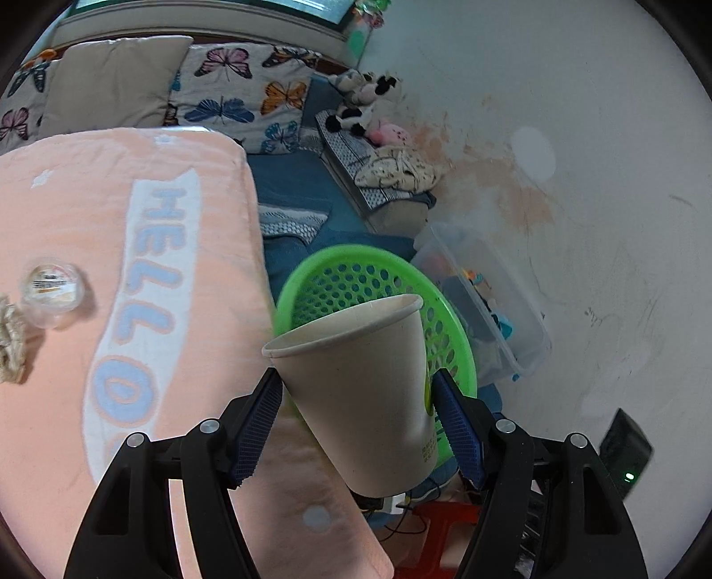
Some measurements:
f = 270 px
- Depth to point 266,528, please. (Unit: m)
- Approx. 0.136 m.
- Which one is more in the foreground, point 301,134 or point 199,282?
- Point 199,282.
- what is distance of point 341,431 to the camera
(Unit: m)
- Approx. 0.101 m.
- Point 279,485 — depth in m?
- Approx. 0.161 m.
